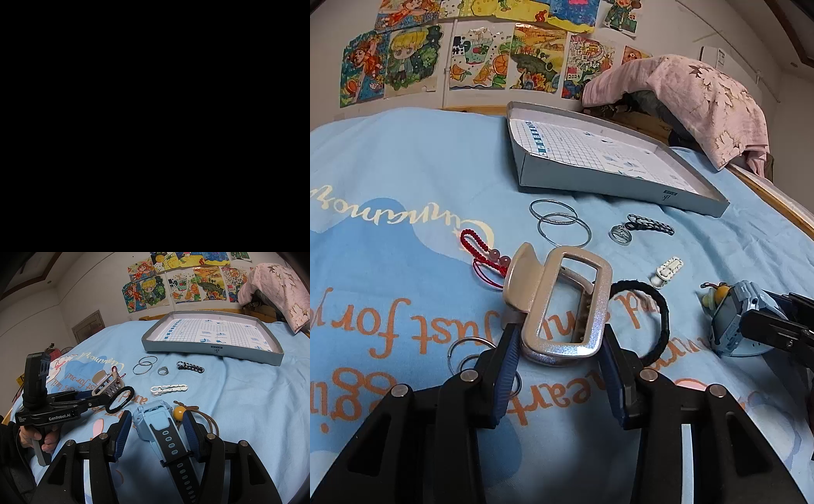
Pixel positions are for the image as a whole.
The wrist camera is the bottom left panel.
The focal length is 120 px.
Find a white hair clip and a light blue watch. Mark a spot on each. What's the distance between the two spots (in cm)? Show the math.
White hair clip: pixel (168, 388), depth ~ 18.5 cm
Light blue watch: pixel (153, 420), depth ~ 9.2 cm
Gap across the image ~ 3.1 cm
Depth gap = 18.5 - 9.2 = 9.3 cm
Straight-line distance = sqrt(gap across the image**2 + depth gap**2) = sqrt(3.1**2 + 9.3**2) = 9.8 cm
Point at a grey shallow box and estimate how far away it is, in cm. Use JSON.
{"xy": [211, 348], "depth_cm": 21.3}
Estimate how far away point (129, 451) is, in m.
0.114
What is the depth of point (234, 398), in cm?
12.8
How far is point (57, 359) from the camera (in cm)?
41.2
